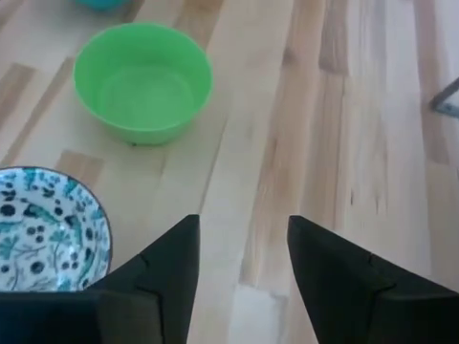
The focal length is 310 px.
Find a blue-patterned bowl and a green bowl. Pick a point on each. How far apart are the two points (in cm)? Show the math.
Blue-patterned bowl: pixel (3, 229), depth ≈ 22.4 cm
Green bowl: pixel (143, 81), depth ≈ 31.5 cm
Gap in the image plane ≈ 15.8 cm
Depth gap = 31.5 − 22.4 = 9.1 cm
Distance = √(gap in the image plane² + depth gap²) = √(15.8² + 9.1²) = 18.2 cm
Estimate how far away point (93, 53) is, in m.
0.277
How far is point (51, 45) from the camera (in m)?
0.321
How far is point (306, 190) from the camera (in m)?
0.296
